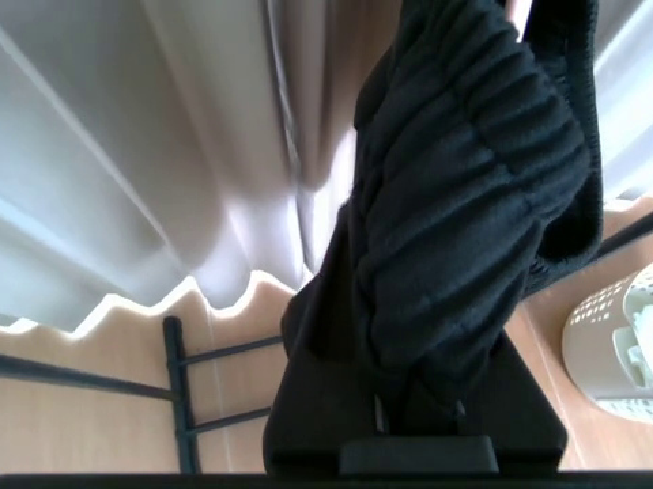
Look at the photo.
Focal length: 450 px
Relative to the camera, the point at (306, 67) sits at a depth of 543 mm.
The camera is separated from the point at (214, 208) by 842 mm.
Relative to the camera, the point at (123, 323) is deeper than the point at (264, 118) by 606 mm.
